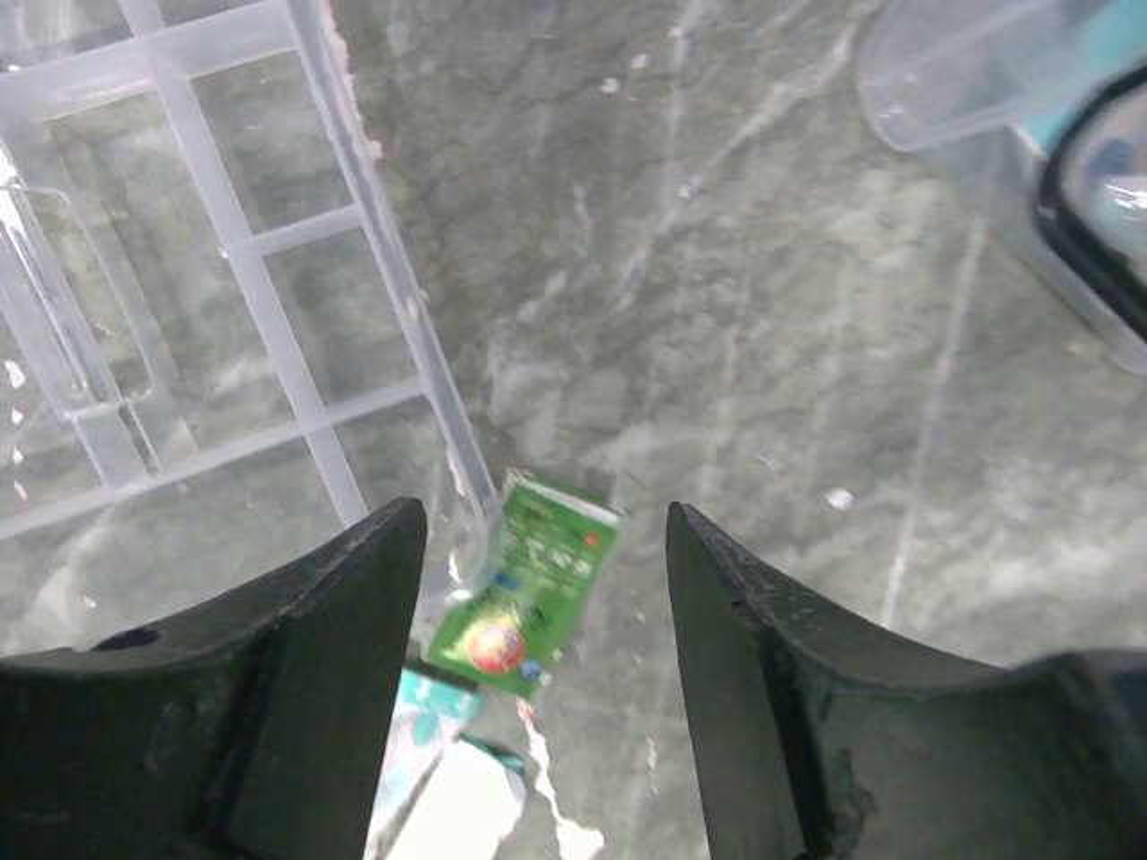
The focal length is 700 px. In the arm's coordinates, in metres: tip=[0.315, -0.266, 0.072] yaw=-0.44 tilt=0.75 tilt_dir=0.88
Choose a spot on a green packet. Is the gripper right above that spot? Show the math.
Green packet: pixel (499, 636)
Spot straight below the gripper: (543, 479)
Error right in the image ~ -0.014 m
Error up in the image ~ -0.043 m
Image right, in the arm's axes = (cos(yaw), sin(yaw)) = (cos(-0.44), sin(-0.44)) = (0.905, -0.426)
Image up, in the arm's axes = (-sin(yaw), cos(yaw)) = (0.426, 0.905)
Move = error right * image right + error up * image up = -0.014 * (0.905, -0.426) + (-0.043) * (0.426, 0.905) = (-0.031, -0.033) m
Goal = tip + move = (0.315, -0.266) + (-0.031, -0.033) = (0.284, -0.299) m
Distance to move = sqrt((-0.031)**2 + (-0.033)**2) = 0.045 m
Lined up (within 0.02 m)? 0.045 >= 0.02, so no
